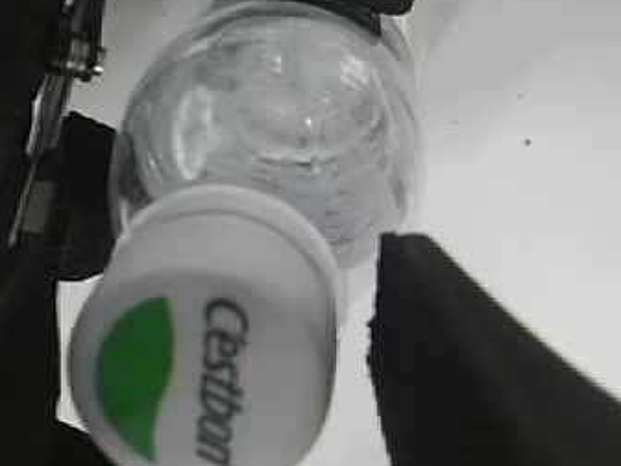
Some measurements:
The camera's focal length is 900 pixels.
### If a sensor reports each object's distance from the lens in meters, which reading would be lower, the cap located at column 204, row 348 or the bottle located at column 265, row 167?
the cap

### Which border of the image, right or left, is farther from the cap located at column 204, row 348?
right

